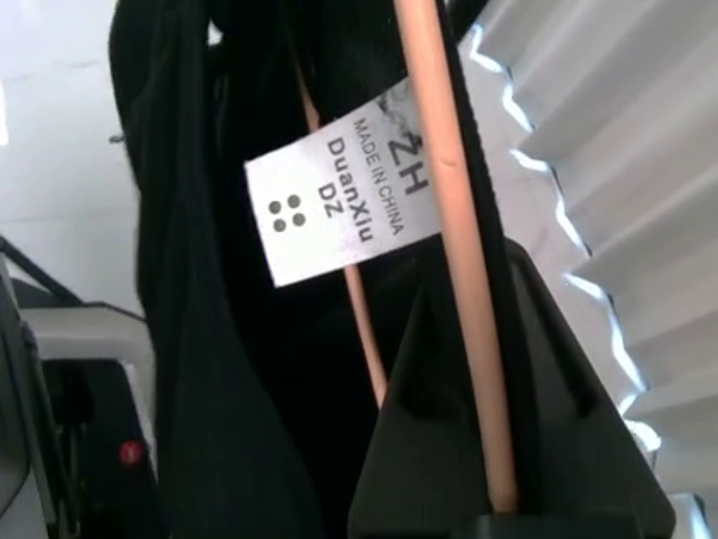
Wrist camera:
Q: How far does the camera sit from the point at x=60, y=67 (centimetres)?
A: 123.4 centimetres
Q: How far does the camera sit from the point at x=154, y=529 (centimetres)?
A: 77.5 centimetres
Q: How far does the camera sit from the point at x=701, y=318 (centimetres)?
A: 119.2 centimetres
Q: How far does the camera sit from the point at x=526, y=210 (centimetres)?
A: 150.9 centimetres
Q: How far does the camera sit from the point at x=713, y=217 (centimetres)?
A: 111.4 centimetres
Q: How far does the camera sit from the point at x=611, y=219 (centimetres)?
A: 139.5 centimetres
